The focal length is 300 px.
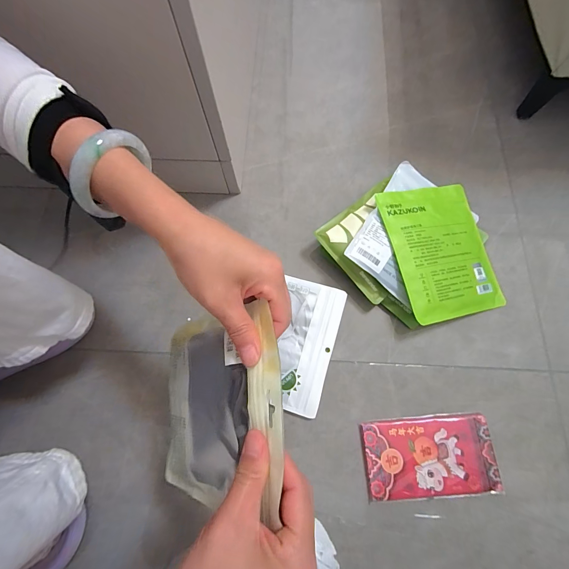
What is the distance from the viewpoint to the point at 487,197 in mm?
532

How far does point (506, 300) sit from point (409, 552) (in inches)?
14.79

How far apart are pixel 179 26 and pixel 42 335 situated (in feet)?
1.107

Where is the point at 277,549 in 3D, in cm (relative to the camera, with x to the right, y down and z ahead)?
(-0.4, 14.9, 16.9)

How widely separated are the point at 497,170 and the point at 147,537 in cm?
79.5

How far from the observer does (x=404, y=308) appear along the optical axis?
0.460 metres

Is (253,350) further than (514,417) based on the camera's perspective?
No

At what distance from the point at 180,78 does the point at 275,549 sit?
427 millimetres

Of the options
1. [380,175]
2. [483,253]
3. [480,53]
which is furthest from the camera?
[480,53]

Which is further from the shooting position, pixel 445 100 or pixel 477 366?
pixel 445 100

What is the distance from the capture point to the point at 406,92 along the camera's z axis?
0.612 metres

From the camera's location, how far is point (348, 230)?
46.9cm

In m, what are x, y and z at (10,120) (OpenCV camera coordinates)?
(-0.202, -0.121, 0.221)

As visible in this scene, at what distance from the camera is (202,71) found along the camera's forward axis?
323 millimetres

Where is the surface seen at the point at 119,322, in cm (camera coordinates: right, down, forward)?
(-25.7, 5.9, 46.7)

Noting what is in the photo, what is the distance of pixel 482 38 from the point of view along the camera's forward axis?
65.3 cm

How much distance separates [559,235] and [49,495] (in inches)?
29.92

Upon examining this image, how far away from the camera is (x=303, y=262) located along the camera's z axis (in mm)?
494

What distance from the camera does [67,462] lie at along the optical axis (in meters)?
0.308

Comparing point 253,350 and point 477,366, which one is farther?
point 477,366

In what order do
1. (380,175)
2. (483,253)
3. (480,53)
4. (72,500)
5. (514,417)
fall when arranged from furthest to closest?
(480,53) → (380,175) → (483,253) → (514,417) → (72,500)

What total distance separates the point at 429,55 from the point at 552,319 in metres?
0.582

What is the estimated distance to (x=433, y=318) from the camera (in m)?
0.424
